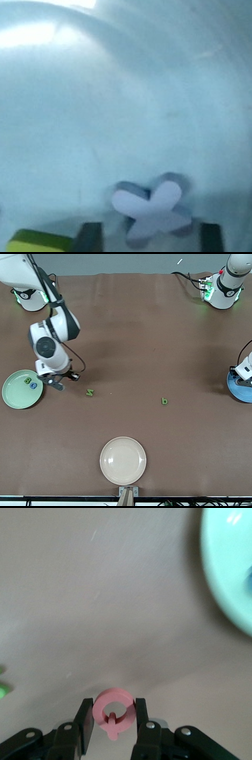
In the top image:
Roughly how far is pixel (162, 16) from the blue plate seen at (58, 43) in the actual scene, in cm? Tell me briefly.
~3.6 cm
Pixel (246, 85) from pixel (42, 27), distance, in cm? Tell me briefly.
7.0 cm or so.
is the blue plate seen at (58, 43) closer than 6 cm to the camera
No.
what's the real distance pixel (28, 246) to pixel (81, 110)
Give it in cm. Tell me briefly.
Roughly 5.2 cm.
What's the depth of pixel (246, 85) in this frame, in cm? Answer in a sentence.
Its depth is about 14.2 cm.
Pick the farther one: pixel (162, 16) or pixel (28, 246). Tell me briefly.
Pixel (28, 246), by depth.
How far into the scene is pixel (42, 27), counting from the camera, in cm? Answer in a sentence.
That's 15.3 cm.
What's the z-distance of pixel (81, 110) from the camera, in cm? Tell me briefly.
Approximately 15.9 cm.
